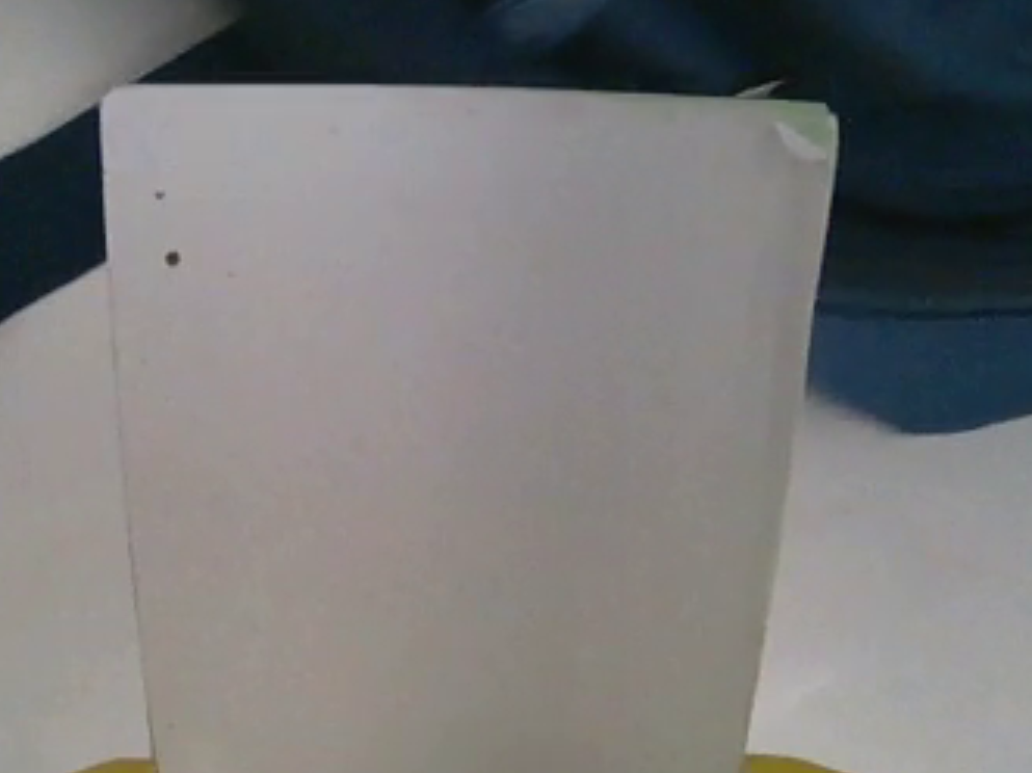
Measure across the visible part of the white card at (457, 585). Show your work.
Physical span ≈ 4.4 cm
Endpoints: (135, 585), (771, 585)
Span in the image = 771 - 135 = 636 px
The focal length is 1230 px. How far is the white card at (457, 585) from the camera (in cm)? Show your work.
Distance = focal length × physical span / span in the image = 1230 × 4.4 / 636 = 8.5 cm
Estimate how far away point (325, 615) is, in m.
0.09
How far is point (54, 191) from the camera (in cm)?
20.9
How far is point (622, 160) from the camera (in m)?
0.08
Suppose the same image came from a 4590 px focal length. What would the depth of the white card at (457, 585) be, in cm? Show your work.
Distance = focal length × physical span / span in the image = 4590 × 4.4 / 636 = 31.8 cm
